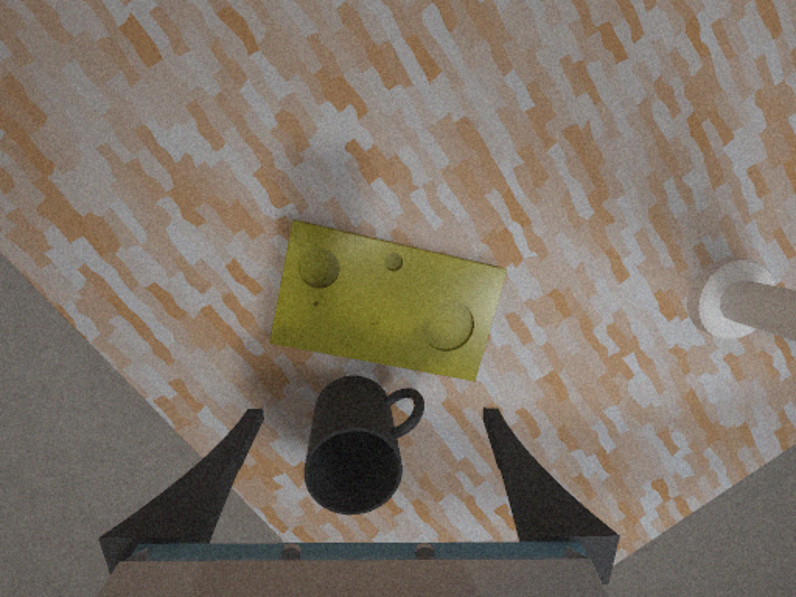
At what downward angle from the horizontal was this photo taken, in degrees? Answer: 76
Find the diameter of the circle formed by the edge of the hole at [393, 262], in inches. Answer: 0.7
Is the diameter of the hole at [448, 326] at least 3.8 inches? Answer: no
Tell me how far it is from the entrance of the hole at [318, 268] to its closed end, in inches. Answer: 0.6
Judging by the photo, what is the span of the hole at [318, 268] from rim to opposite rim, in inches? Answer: 1.5
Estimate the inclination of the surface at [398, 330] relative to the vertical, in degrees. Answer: 90
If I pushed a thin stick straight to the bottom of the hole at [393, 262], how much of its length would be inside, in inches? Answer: 0.5
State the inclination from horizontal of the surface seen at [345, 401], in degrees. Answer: 90
